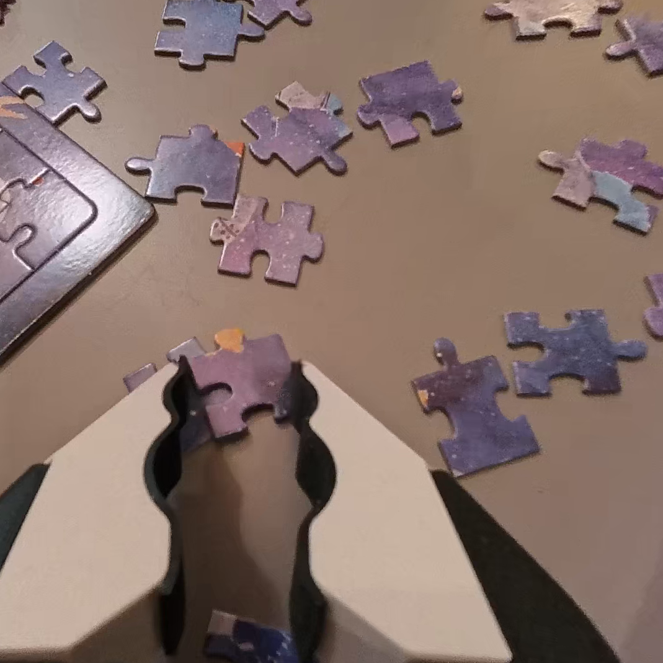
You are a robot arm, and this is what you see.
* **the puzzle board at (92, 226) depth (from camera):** 17 centimeters
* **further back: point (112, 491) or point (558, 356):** Point (558, 356)
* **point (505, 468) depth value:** 15 centimeters
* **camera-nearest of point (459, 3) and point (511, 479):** Point (511, 479)
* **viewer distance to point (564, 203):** 20 centimeters
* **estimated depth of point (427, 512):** 8 centimeters
